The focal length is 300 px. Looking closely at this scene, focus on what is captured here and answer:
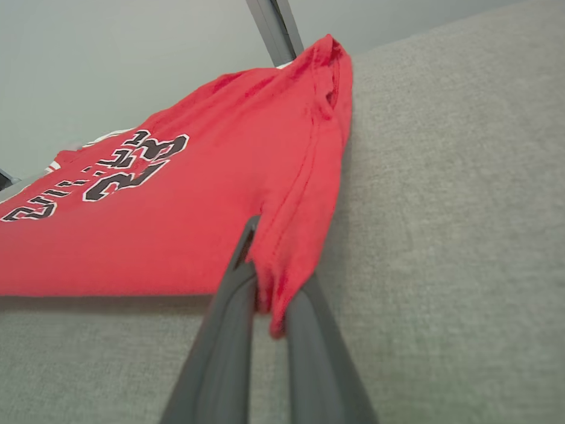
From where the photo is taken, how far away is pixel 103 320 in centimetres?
15.9

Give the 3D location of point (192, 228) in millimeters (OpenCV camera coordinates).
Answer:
(-48, 9, 157)

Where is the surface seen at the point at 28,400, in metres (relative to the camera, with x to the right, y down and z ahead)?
(-0.134, 0.100, 0.145)

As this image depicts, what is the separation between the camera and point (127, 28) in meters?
0.54

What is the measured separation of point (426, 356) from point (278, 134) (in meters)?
0.13

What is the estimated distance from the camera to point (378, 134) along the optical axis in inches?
6.91

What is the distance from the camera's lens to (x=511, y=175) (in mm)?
129

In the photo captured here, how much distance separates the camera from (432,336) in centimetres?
10.2

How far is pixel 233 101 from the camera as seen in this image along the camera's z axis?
0.813ft

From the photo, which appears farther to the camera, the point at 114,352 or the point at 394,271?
the point at 114,352

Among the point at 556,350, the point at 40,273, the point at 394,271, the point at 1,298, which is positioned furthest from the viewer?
the point at 1,298

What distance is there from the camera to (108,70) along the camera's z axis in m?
0.61

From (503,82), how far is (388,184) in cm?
9.9

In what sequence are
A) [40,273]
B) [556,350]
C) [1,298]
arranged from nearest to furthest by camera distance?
[556,350] → [40,273] → [1,298]

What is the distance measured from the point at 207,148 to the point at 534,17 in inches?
10.14

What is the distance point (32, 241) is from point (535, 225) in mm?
286

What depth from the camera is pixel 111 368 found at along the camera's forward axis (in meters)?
0.14

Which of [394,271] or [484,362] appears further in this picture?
[394,271]

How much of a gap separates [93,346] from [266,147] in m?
0.14

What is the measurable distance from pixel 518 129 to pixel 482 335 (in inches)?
4.15

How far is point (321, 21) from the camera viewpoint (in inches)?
19.81

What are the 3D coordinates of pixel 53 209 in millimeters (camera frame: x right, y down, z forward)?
(-193, -2, 239)
